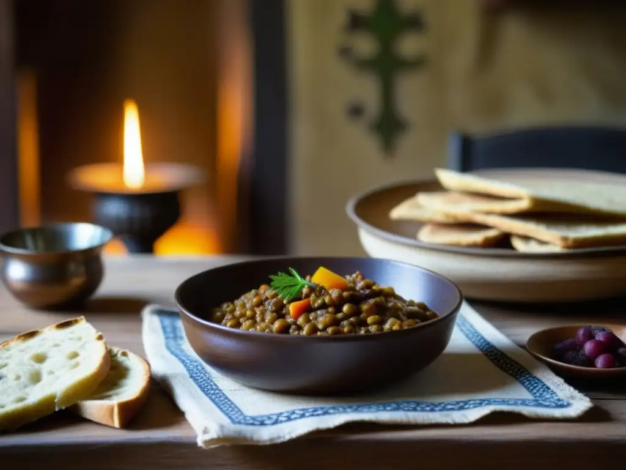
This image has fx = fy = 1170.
Please compute the straight-line distance between the linen napkin at (417, 400) and the dark ceramic bowl at (315, 350). Answer: About 7.5 cm
Depth of the dark ceramic bowl at (315, 350) from the viewer? Answer: About 70.5 cm
Say the depth of the linen napkin. Answer: About 72.7 cm
What distance separates the flatbread at (472, 202) from the camera? Answer: About 96.2 cm
